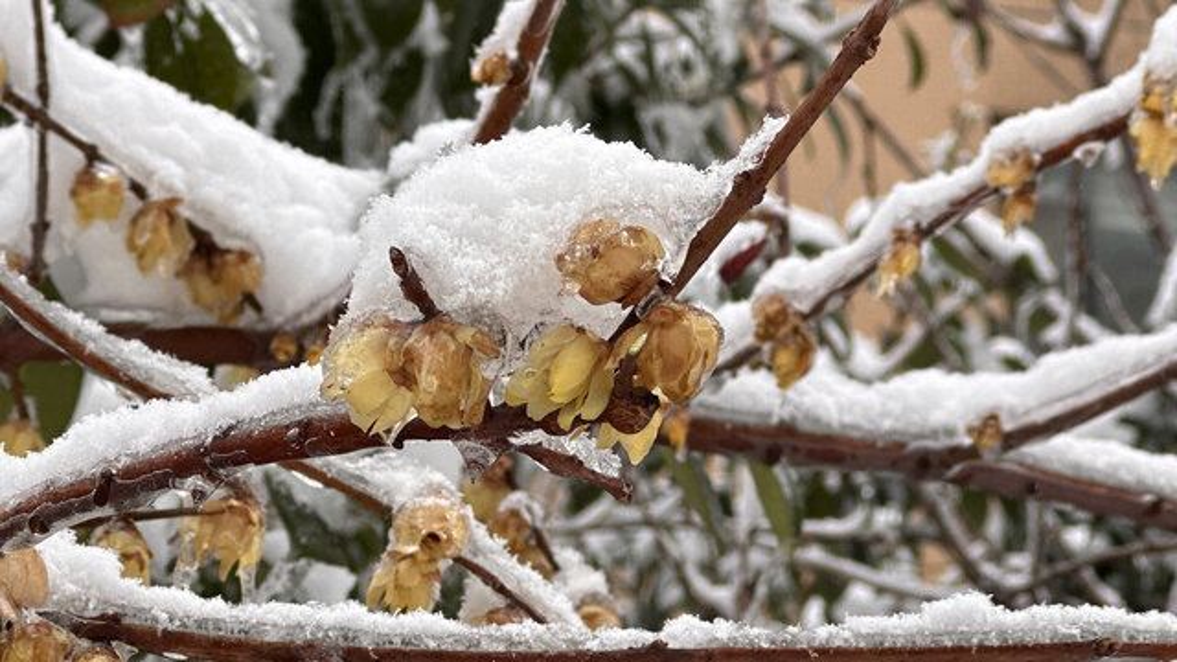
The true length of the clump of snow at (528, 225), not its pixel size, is 7.9 centimetres.
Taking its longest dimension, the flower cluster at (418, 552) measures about 2.9 centimetres.
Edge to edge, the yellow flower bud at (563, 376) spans 1.8 centimetres.
